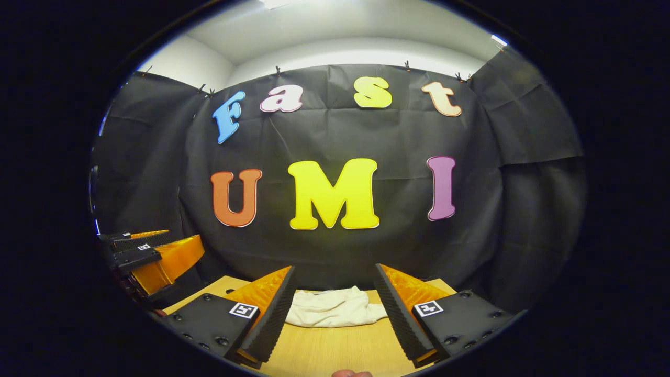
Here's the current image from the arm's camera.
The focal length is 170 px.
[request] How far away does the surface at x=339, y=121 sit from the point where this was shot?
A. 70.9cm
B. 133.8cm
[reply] A
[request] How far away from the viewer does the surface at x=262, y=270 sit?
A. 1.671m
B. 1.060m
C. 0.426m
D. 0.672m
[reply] D
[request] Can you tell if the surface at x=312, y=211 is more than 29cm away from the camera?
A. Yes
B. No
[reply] A
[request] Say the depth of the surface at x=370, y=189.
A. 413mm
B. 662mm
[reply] B
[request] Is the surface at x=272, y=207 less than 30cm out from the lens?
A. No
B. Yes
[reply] A
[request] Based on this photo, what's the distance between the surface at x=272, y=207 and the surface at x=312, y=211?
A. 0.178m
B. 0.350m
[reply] A
